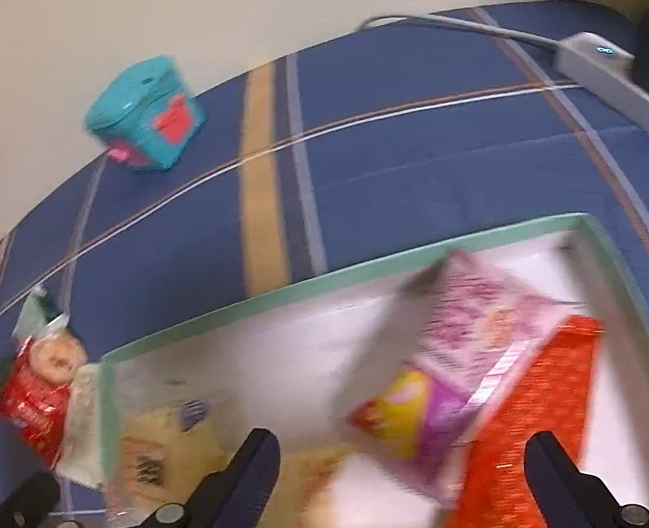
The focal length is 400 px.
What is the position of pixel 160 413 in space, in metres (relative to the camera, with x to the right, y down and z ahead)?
(-0.077, 0.064, 0.160)

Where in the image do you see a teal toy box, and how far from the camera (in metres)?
(145, 117), 0.291 metres

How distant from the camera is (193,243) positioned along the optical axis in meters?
0.272

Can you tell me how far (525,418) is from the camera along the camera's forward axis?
0.144 meters

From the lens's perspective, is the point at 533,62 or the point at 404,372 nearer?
the point at 404,372

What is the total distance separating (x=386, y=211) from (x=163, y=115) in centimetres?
21.8

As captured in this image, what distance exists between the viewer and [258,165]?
0.288 m

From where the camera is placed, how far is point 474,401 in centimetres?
13.1

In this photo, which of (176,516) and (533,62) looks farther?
(533,62)

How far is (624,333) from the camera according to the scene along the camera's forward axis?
0.147 metres

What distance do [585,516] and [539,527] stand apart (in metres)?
0.091

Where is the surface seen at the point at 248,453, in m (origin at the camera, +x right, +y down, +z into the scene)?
(-0.021, 0.047, 0.092)

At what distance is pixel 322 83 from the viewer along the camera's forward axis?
32.3 centimetres

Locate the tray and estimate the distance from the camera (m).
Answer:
[360, 274], 0.190 m

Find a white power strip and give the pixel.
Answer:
(621, 74)

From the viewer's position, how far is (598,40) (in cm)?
23.1

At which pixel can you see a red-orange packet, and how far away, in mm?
(509,485), 131 mm

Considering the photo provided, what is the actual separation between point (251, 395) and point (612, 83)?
32.6 centimetres

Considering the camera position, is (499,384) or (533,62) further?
(533,62)

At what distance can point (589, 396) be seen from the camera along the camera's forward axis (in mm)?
139

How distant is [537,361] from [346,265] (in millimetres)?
115

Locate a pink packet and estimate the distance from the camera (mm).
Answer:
[475,325], 141 mm
